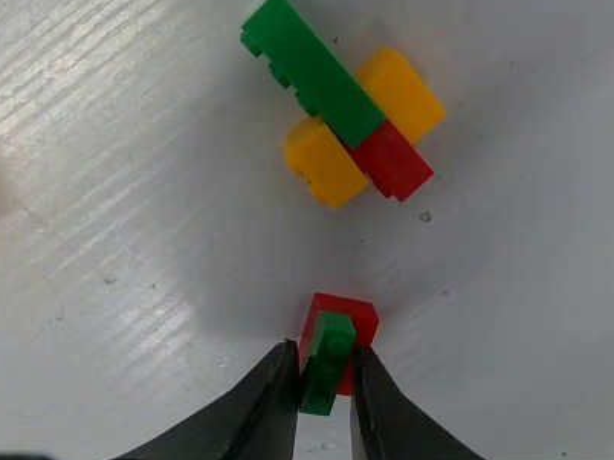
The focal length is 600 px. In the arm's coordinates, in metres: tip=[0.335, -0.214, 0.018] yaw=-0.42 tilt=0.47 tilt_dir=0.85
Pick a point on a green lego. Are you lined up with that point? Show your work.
Green lego: at (275, 32)
Spot straight below the gripper: (322, 356)
Error right in the image ≈ -0.008 m
Error up in the image ≈ 0.075 m
Image right, in the arm's axes = (cos(yaw), sin(yaw)) = (cos(-0.42), sin(-0.42)) = (0.913, -0.408)
Image up, in the arm's axes = (-sin(yaw), cos(yaw)) = (0.408, 0.913)
Move = error right × image right + error up × image up = -0.008 × (0.913, -0.408) + 0.075 × (0.408, 0.913) = (0.023, 0.072) m
Target = tip + move = (0.335, -0.214) + (0.023, 0.072) = (0.358, -0.142) m
Distance to move = √(0.023² + 0.072²) = 0.076 m
Lined up (within 0.02 m)? 0.076 ≥ 0.02, so no
